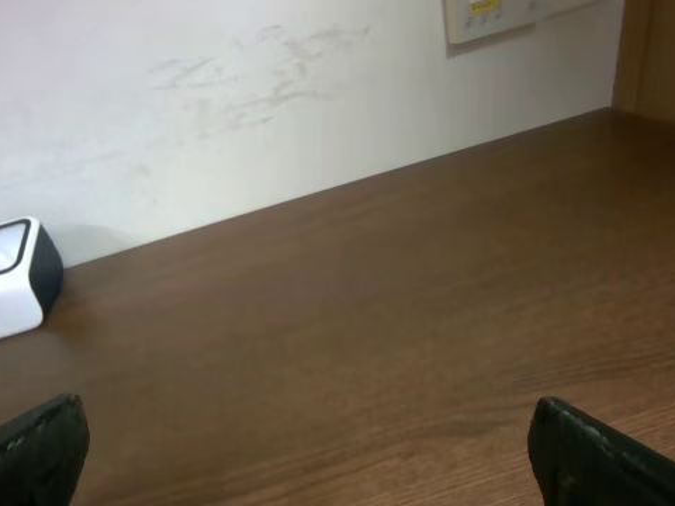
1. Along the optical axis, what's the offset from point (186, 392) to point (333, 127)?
My estimate is 24.8 cm.
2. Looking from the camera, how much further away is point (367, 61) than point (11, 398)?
Just about 18.3 cm.
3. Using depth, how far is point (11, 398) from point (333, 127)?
About 45.7 cm, straight-line.
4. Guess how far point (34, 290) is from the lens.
Around 46.1 cm.
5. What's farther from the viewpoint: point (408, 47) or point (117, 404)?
Farther: point (408, 47)
